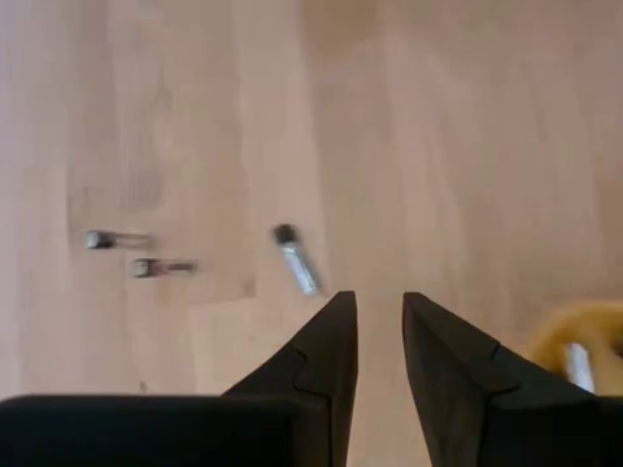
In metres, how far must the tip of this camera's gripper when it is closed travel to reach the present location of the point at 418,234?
0.120

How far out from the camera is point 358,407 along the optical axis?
0.731ft

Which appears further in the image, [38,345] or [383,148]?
[38,345]

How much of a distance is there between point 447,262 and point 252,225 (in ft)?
0.379

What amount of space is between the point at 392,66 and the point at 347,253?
4.26 inches

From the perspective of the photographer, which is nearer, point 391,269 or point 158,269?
point 391,269

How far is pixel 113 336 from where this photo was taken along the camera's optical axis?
0.285 m

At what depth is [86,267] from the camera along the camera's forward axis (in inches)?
11.75

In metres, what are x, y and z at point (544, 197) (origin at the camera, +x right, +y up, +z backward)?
(0.116, 0.018, -0.199)

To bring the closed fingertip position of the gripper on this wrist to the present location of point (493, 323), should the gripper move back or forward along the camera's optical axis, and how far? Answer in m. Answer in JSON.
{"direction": "forward", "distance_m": 0.094}

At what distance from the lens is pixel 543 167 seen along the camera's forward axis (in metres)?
0.201

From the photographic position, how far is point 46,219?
316mm

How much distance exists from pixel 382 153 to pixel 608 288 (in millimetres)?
131

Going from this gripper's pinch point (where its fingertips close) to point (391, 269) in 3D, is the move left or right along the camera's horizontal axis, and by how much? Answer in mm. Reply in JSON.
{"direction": "right", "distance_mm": 23}

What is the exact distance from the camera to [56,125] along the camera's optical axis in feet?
1.053

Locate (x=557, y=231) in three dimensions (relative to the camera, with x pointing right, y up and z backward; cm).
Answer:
(12.1, 0.1, -19.6)

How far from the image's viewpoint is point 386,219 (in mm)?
227

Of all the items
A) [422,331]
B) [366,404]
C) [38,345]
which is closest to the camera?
[422,331]

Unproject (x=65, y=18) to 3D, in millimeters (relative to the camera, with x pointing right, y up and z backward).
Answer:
(-181, 159, -328)

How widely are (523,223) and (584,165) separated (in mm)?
40

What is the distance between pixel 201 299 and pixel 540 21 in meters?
0.245

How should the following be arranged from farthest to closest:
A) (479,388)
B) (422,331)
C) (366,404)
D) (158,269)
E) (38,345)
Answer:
(38,345) > (158,269) > (366,404) > (422,331) > (479,388)

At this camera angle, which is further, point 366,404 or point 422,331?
point 366,404

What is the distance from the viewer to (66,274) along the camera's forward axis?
0.998ft

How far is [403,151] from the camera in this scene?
0.746 feet

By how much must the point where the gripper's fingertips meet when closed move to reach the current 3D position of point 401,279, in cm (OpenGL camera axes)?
(2.8, -0.4, -11.3)

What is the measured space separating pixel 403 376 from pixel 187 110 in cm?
21.1
